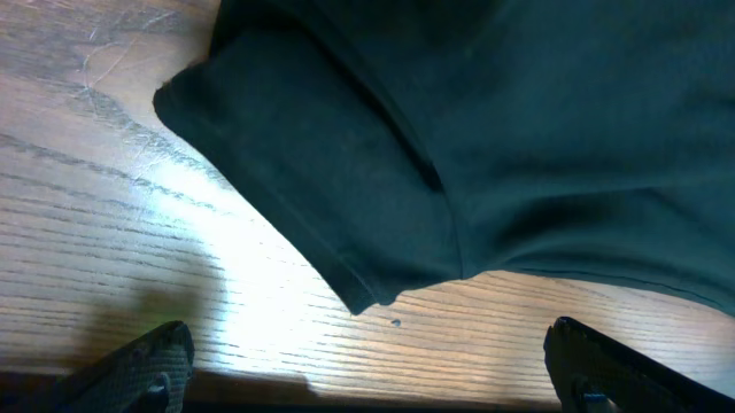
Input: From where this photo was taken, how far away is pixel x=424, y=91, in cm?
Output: 18.8
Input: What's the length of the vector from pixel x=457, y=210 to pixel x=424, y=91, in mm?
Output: 68
